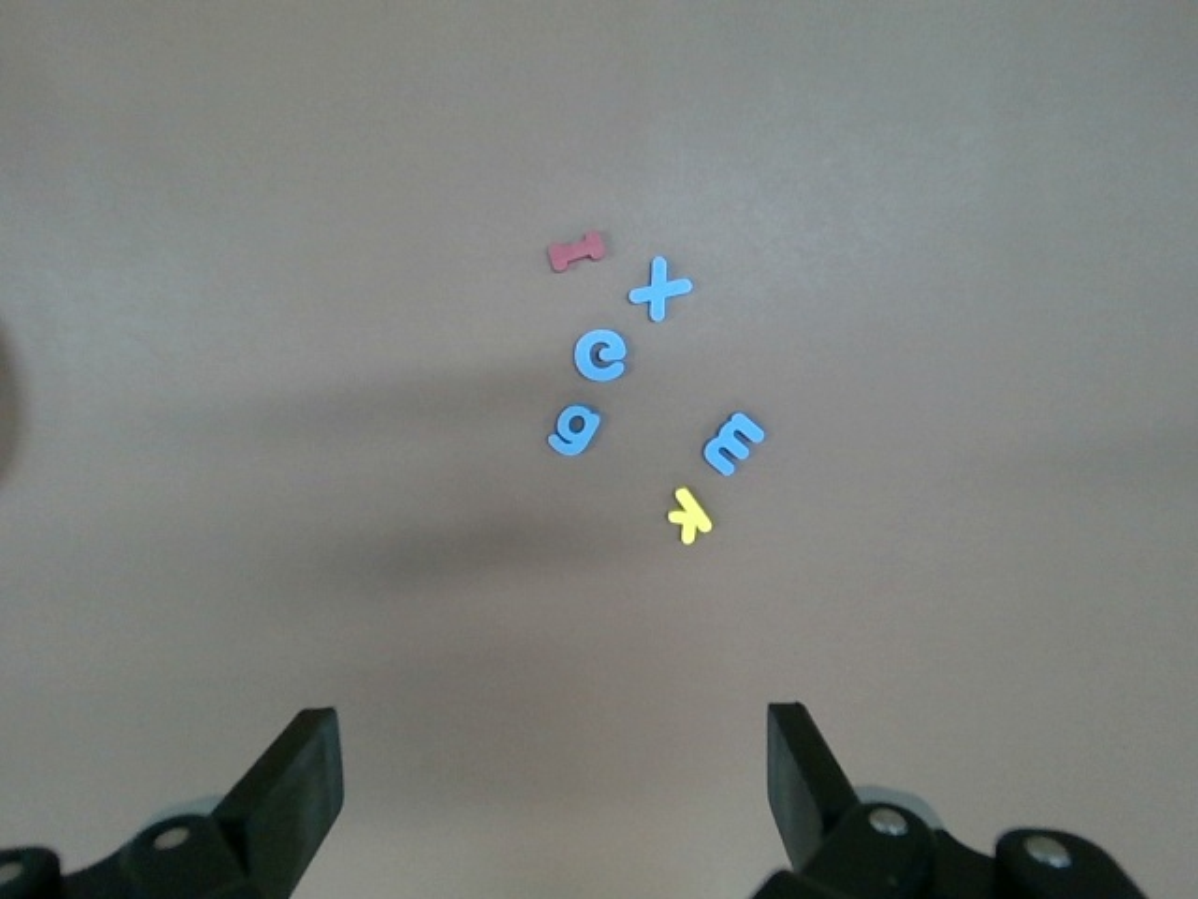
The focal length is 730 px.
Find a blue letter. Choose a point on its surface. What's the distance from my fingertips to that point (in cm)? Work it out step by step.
Where the fingertips would meet: pixel (555, 716), depth ≈ 16.4 cm
Blue letter: pixel (571, 439), depth ≈ 46.4 cm
Ahead = object depth − fingertip depth = 46.4 − 16.4 = 30.0 cm
Right of the fingertips ≈ -0.9 cm
Down from the fingertips ≈ -6.8 cm
Total distance = √(ahead² + right² + down²) = √(30.0² + (-0.9)² + (-6.8)²) = 30.8 cm
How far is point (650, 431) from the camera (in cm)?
46.6
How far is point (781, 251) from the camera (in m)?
0.44
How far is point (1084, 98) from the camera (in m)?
0.41
